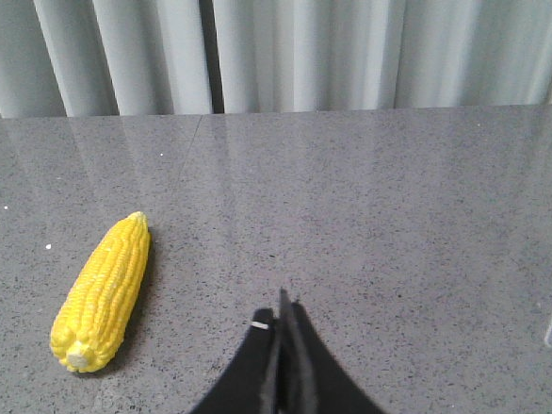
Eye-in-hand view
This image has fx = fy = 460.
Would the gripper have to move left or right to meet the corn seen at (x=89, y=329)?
left
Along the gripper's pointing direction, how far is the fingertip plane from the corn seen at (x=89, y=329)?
approximately 183 millimetres
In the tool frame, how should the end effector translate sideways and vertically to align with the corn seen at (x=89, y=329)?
135 millimetres to the left, 121 millimetres down
